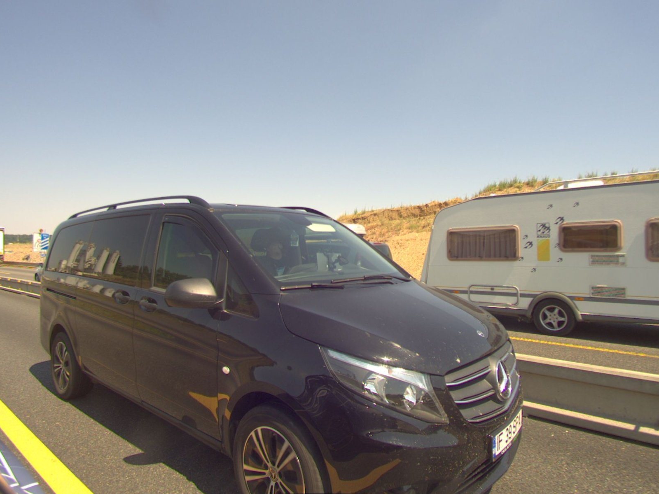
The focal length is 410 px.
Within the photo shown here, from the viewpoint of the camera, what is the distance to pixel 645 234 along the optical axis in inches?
295

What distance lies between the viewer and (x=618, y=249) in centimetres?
643

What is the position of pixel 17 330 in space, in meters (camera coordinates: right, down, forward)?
(-6.02, 1.56, 7.81)

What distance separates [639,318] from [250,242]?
5.84 m

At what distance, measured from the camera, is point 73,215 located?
4.29m

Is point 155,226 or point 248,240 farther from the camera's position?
point 248,240

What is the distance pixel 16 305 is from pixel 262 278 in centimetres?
1167

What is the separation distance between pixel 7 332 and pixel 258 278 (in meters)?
6.96

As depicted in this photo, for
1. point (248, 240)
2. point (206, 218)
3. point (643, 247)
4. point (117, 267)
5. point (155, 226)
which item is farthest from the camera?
point (643, 247)

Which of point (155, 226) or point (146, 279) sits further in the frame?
point (146, 279)

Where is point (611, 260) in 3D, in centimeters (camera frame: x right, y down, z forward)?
(437, 20, 648)

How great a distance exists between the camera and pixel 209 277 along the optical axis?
4.71m

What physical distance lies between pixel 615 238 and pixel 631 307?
1043 mm

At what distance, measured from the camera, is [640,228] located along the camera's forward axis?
294 inches

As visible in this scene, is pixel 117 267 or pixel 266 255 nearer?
pixel 117 267

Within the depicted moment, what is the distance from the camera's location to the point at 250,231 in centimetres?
463

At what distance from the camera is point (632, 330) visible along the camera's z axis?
6.34 meters

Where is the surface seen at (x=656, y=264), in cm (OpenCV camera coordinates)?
(477, 26, 610)

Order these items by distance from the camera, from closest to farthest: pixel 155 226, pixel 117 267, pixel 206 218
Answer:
pixel 117 267
pixel 155 226
pixel 206 218

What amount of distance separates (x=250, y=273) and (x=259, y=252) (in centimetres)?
76

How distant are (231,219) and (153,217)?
3.33ft

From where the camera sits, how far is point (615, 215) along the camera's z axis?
6436 millimetres

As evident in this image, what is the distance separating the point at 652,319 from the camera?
6.13 meters
